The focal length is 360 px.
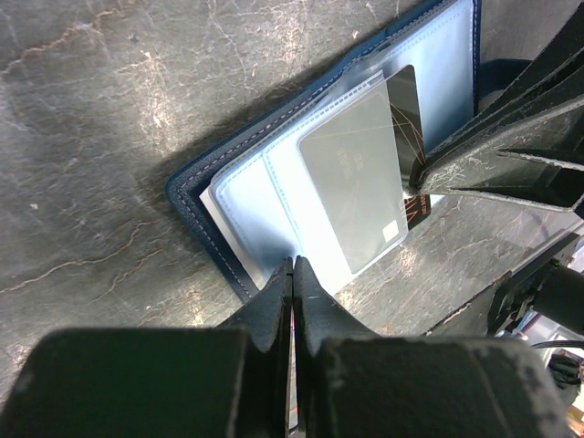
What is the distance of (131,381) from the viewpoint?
3.0 centimetres

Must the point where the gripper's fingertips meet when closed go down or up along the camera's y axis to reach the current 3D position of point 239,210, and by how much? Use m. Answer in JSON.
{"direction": "up", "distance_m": 0.023}

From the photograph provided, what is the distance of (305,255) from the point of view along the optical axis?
151mm

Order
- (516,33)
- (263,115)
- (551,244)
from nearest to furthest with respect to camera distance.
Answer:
(263,115) → (516,33) → (551,244)

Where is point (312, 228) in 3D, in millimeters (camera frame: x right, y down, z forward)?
(6, 3, 145)

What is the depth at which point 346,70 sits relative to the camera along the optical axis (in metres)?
0.129

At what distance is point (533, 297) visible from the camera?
406 millimetres

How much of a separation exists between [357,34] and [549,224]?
1.212ft

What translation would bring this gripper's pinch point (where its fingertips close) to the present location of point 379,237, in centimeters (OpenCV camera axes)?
(4.1, -1.1, 2.3)

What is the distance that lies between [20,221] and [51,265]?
1.6 cm

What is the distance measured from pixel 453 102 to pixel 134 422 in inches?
7.24

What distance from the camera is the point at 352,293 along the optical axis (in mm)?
202

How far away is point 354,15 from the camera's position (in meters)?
0.127

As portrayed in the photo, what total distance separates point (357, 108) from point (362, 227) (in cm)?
5.6

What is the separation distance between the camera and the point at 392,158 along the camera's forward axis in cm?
15.0

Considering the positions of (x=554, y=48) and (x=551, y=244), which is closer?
(x=554, y=48)

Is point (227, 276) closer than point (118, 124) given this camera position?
No

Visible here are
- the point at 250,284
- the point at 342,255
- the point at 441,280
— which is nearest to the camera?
the point at 250,284

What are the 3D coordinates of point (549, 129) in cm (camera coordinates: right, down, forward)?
(10.9, -3.9, 15.3)

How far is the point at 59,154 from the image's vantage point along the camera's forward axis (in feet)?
0.297

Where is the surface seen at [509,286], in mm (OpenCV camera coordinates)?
(220, 69, 367)

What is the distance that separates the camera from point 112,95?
0.092 metres

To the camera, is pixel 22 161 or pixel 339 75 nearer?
pixel 22 161

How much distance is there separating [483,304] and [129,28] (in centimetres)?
37.6

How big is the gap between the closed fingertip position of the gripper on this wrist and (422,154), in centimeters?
7.7

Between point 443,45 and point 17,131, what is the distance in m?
0.154

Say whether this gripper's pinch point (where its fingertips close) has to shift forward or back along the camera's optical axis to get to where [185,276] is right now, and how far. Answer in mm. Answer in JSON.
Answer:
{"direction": "back", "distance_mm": 20}
